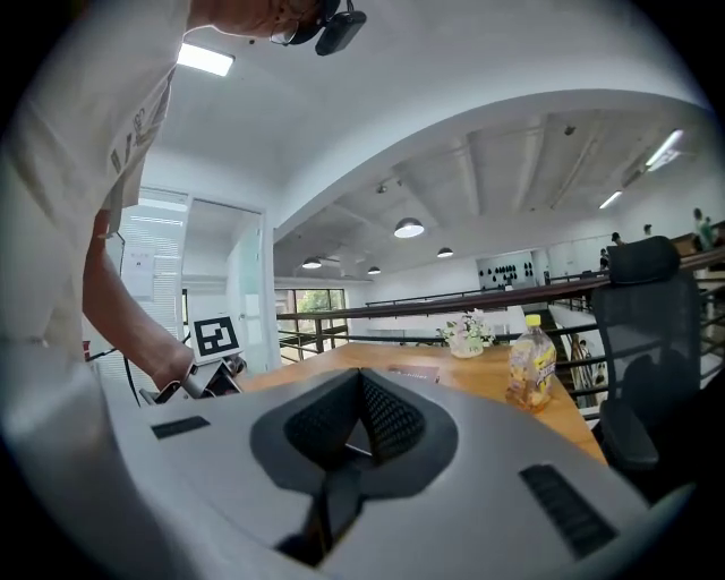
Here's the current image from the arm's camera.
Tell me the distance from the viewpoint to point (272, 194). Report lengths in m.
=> The distance between the lens and point (272, 194) is 2.08 metres.
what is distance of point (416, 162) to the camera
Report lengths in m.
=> The camera depth at point (416, 162) is 2.82 metres.
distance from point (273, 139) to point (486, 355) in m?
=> Going straight from point (273, 139) to point (486, 355) covers 3.36 metres.
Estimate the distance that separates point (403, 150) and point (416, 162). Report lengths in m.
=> The actual distance between point (403, 150) and point (416, 162) is close to 2.33 metres.
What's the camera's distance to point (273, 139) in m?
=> The camera is separated from point (273, 139) by 1.91 metres.
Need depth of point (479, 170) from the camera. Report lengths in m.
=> The camera depth at point (479, 170) is 2.98 metres.
